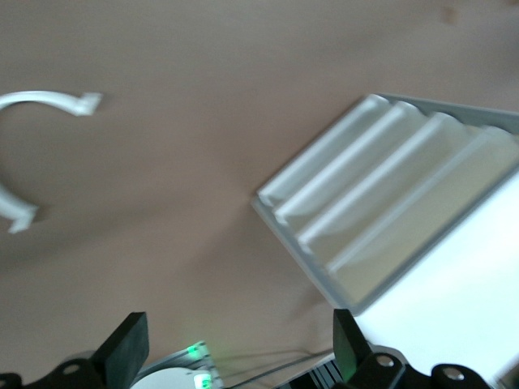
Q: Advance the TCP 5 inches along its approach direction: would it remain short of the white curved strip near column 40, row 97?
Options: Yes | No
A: Yes
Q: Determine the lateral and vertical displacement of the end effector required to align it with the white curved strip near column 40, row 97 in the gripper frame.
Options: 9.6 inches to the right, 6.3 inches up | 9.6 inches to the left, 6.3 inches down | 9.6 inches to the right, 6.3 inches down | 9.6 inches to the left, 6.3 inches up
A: 9.6 inches to the left, 6.3 inches up
